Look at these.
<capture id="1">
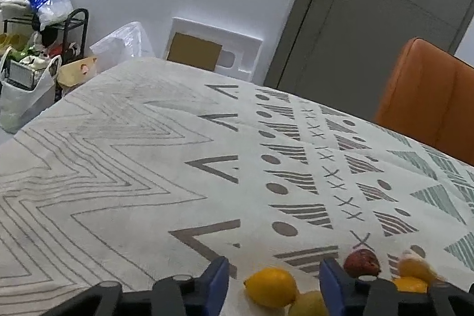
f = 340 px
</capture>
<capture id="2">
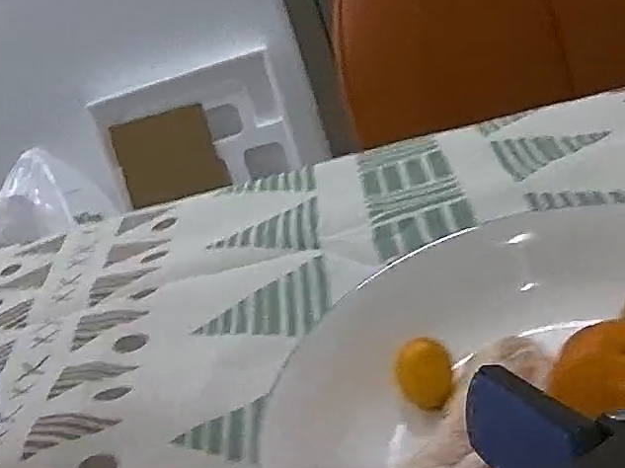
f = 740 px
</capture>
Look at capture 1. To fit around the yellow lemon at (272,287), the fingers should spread 3 centimeters.
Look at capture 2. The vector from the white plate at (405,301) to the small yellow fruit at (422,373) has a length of 4 centimeters.
